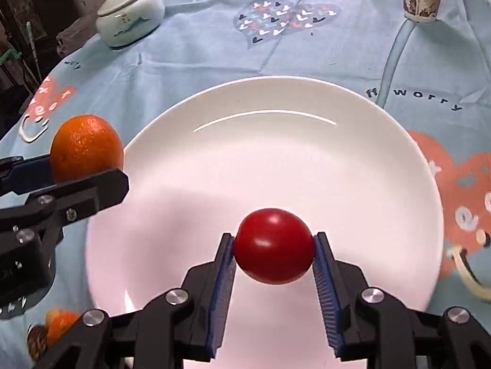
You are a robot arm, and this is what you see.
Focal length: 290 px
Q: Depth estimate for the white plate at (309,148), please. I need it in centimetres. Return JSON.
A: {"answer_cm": 23.6}
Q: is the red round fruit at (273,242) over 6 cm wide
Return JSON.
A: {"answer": false}
